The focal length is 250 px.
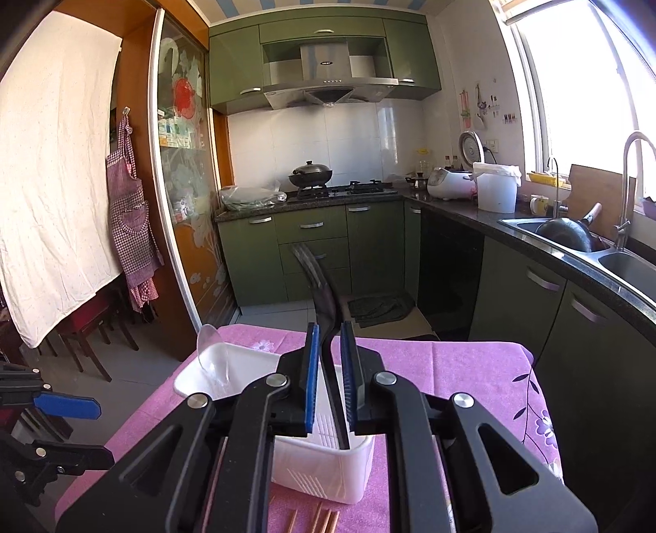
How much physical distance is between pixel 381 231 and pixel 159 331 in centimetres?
190.6

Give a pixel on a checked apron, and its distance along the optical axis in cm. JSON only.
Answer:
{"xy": [131, 221], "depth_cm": 93.6}

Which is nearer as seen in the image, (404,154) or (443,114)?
(443,114)

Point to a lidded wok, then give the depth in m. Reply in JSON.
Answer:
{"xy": [310, 174], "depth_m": 1.660}

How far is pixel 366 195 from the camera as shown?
1614 millimetres

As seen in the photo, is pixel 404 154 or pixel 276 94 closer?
pixel 276 94

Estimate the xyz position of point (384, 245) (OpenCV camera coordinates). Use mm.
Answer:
(410, -175, 1719)

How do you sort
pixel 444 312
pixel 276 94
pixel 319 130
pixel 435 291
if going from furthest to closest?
pixel 319 130, pixel 276 94, pixel 435 291, pixel 444 312

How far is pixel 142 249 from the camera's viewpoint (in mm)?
1012

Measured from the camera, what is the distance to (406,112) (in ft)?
6.038

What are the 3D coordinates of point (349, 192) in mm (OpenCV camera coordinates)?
(165, -549, 1716)

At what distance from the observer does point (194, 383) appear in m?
0.160

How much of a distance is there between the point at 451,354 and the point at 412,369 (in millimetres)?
73

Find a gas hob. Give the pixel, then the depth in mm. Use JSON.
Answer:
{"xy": [349, 189], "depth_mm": 1719}

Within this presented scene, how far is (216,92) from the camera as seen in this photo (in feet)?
4.505

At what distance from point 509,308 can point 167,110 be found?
1773mm

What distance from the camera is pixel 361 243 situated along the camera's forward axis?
1.704 metres

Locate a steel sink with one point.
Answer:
(623, 266)

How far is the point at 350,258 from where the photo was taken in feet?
5.733

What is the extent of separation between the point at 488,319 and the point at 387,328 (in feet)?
2.764

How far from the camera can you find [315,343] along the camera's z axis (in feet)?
0.340

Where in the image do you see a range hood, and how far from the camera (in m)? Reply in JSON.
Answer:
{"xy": [328, 88], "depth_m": 1.429}

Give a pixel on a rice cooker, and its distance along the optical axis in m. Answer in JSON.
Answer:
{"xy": [451, 182], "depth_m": 1.163}
